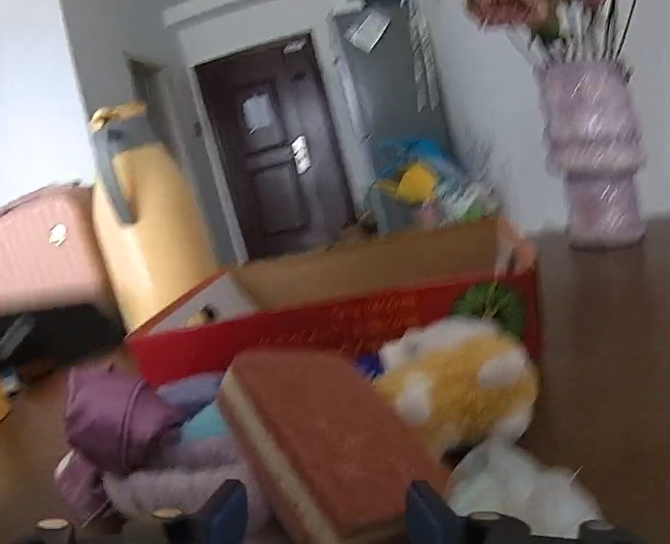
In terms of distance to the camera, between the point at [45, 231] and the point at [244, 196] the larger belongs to the point at [244, 196].
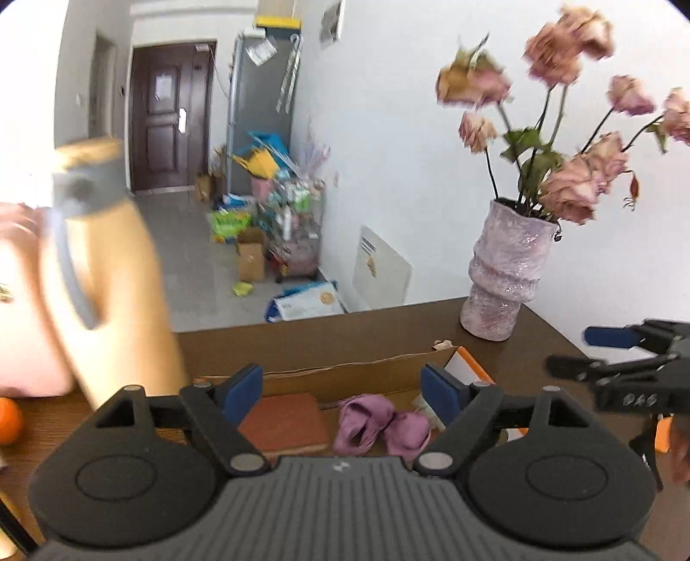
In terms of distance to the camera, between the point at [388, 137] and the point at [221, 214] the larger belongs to the point at [221, 214].
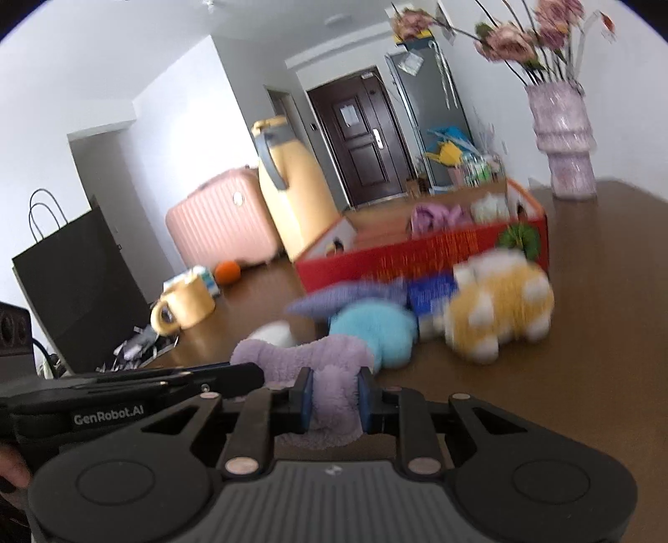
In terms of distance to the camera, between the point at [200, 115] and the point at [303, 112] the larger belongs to the point at [303, 112].
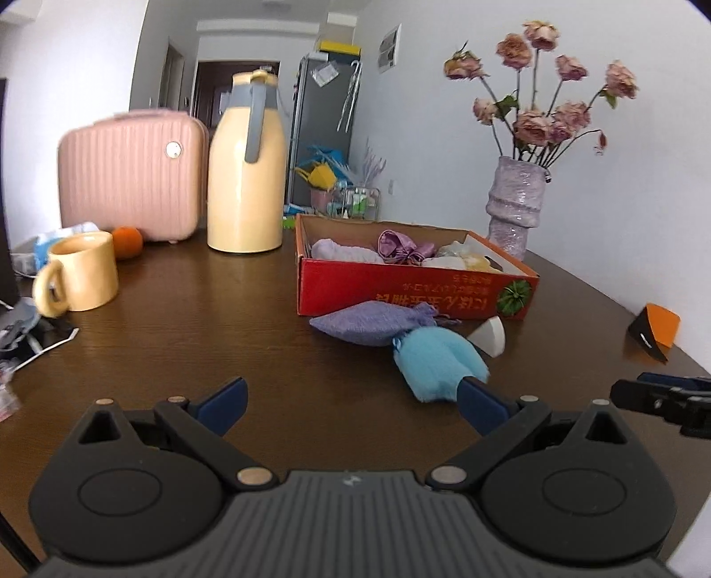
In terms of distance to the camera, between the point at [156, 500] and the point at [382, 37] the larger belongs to the point at [382, 37].
